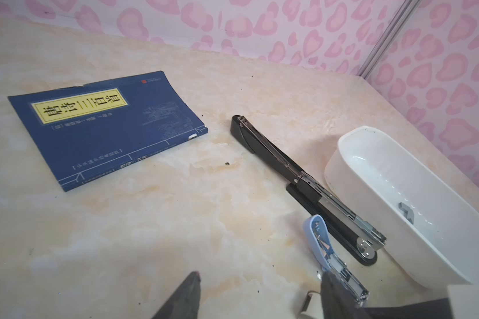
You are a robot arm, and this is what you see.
you're the gripper. is the long black stapler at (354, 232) less than 0.11 metres from your fingertips? (yes/no) No.
